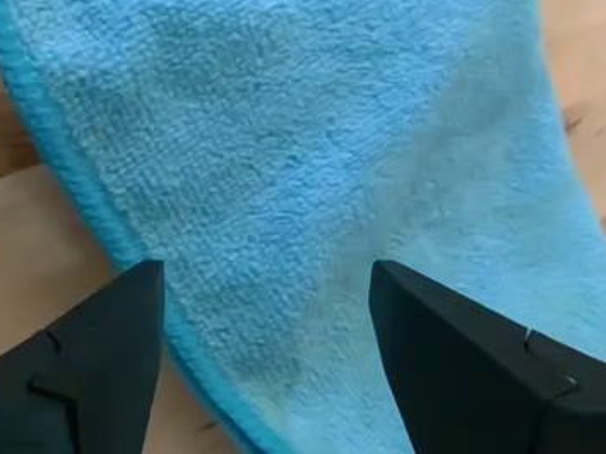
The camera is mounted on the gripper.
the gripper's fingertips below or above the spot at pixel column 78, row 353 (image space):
above
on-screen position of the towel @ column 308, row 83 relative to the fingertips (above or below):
above
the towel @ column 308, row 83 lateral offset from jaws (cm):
right by 1.0
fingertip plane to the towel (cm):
4.2
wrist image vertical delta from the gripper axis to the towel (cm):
up by 3.4
